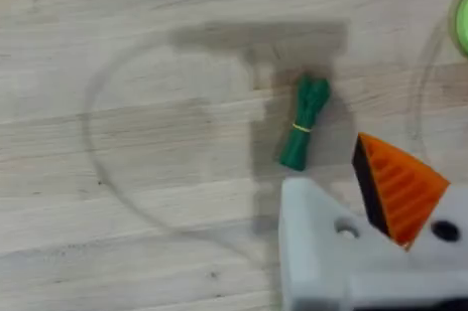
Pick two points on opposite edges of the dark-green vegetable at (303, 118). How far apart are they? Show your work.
Real span ≈ 9.9 cm
Opposite edges: (289, 167), (316, 78)
Apparent span = √((316 − 289)² + (167 − 78)²) = 93 px
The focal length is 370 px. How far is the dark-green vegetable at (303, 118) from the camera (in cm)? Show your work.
Distance = focal length × real span ÷ apparent span = 370 × 9.9 ÷ 93 = 39.4 cm
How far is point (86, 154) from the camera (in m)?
0.39
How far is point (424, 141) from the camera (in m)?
0.40
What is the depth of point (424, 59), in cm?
39.6
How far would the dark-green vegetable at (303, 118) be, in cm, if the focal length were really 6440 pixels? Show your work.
Distance = focal length × real span ÷ apparent span = 6440 × 9.9 ÷ 93 = 685.5 cm
